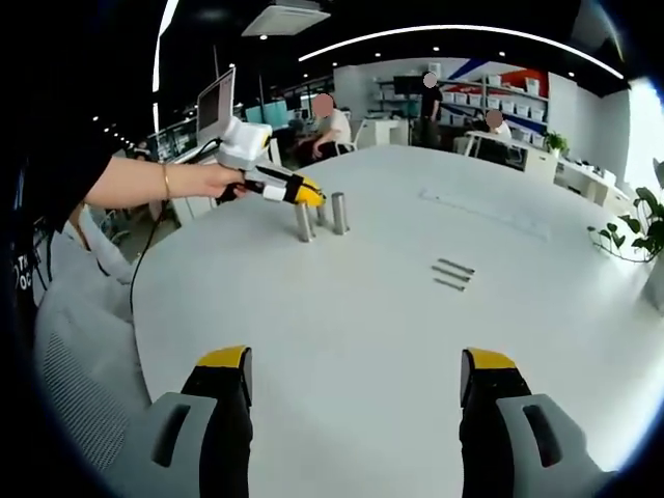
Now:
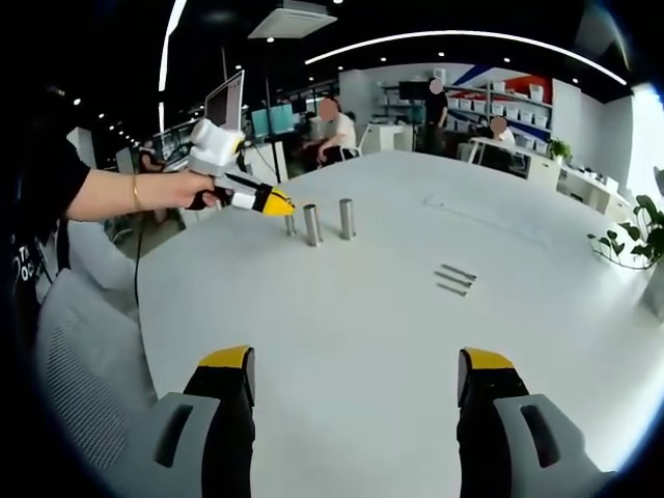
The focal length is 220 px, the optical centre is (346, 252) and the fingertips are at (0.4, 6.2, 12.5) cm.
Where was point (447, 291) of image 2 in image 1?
[445, 286]
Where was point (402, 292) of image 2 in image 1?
[397, 288]
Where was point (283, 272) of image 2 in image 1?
[277, 268]
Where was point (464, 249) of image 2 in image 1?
[461, 243]
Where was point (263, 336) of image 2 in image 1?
[257, 334]
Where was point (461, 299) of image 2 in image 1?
[459, 294]
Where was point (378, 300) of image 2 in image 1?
[373, 297]
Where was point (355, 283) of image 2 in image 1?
[349, 279]
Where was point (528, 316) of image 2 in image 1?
[528, 312]
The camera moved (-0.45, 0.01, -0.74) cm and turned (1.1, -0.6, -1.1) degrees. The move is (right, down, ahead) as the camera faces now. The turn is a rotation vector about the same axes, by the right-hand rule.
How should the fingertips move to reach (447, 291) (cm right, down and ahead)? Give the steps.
Same point in image 1: (445, 286)
Lens distortion: small
Without the rotation = (445, 286) rotated by (-1.1, 0.6, 1.1) degrees = (447, 292)
Shift in y = 292 - 291 = 1 px, too small to triangulate
Depth by eye: about 24.8 cm
Right of the camera: about 12.5 cm
Down from the camera: about 4.7 cm
Offset = (right, down, depth) - fingertips = (12.5, 4.7, 24.8) - (0.4, 6.2, 12.5) = (12.1, -1.5, 12.3) cm
Between the fingers? no
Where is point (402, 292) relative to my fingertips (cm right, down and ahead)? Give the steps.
Same point in image 1: (397, 288)
Lens distortion: small
Without the rotation = (397, 288) rotated by (-1.1, 0.6, 1.1) degrees = (399, 293)
Shift in x = 399 - 402 = -3 px, too small to triangulate
Depth by eye: about 25.4 cm
Right of the camera: about 6.7 cm
Down from the camera: about 4.7 cm
Offset = (right, down, depth) - fingertips = (6.7, 4.7, 25.4) - (0.4, 6.2, 12.5) = (6.3, -1.5, 12.9) cm
Between the fingers? no
